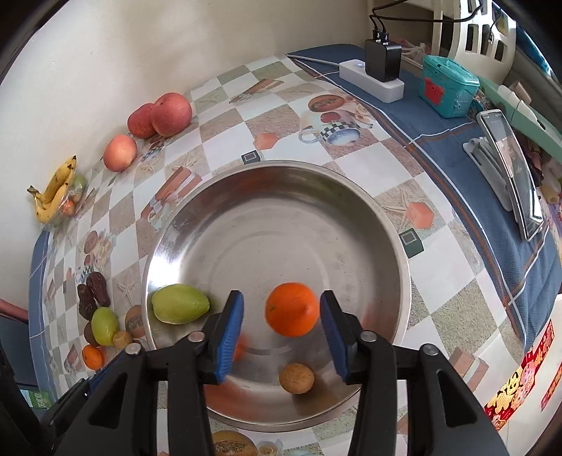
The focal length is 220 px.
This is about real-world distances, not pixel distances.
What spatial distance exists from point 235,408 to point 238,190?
0.195m

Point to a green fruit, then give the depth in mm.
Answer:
[180, 303], 160 mm

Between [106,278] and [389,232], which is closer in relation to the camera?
[389,232]

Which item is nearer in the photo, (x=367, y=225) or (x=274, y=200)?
(x=367, y=225)

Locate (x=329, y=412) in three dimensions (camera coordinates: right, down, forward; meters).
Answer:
(0.033, 0.113, 0.106)

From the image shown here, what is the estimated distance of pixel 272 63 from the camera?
12.62 inches

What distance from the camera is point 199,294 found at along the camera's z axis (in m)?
0.171

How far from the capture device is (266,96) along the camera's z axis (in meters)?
0.278

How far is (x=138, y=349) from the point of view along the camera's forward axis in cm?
6.1

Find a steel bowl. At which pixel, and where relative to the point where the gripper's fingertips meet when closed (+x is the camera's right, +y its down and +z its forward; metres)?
[281, 196], offset (0.000, -0.078, 0.073)

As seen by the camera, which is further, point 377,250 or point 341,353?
point 377,250

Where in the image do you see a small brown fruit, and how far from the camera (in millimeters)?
[296, 378], 130 millimeters

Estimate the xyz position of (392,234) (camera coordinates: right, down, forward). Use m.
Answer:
(0.082, -0.005, 0.142)

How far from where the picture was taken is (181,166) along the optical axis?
0.254m

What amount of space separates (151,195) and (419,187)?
32.4 cm

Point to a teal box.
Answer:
[450,86]

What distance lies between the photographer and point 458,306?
13.5 cm

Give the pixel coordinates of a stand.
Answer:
[489, 173]

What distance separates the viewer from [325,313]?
100 mm

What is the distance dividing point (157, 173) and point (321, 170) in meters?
0.231

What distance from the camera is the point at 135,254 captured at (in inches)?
9.01

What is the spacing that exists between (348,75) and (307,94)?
0.313ft
